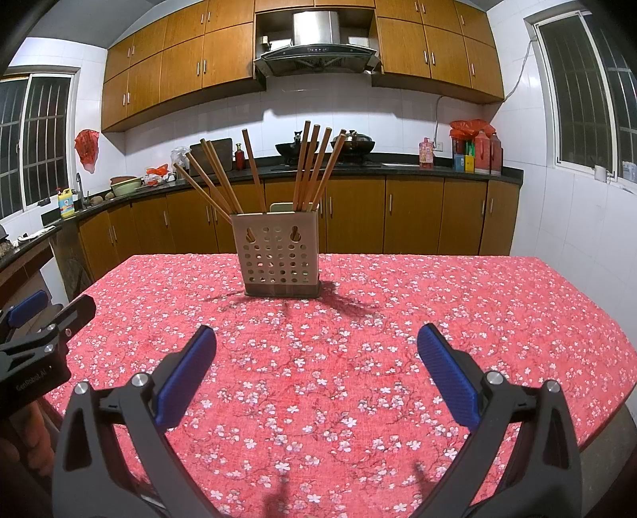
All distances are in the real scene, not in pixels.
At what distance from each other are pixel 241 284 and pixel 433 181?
1432 mm

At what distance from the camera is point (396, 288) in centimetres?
41.5

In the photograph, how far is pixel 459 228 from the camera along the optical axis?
153.0cm

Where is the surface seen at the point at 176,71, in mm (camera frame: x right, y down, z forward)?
(-1105, -1478, 1244)

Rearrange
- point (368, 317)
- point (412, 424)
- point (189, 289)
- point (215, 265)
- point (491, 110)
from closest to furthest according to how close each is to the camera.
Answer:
point (412, 424) < point (368, 317) < point (189, 289) < point (215, 265) < point (491, 110)

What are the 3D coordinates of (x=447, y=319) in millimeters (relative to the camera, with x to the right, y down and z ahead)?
(194, 89, 322)

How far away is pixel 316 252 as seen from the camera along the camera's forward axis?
36.9cm

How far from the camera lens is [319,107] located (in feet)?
5.685

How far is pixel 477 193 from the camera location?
1.422 meters

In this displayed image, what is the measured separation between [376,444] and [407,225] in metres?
1.524

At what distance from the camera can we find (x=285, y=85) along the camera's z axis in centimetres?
165.7

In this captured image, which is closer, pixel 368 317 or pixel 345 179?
pixel 368 317

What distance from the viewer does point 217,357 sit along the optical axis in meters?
0.272

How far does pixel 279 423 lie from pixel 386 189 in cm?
146.6

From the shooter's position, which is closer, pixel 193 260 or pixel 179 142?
pixel 193 260

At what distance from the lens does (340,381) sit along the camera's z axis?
0.241m

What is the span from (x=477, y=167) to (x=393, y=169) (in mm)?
858

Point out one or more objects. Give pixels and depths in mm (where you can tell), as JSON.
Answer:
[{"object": "perforated beige holder", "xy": [279, 255], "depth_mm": 374}, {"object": "red floral tablecloth", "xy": [358, 359], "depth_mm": 271}, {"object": "steel range hood", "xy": [317, 48]}]
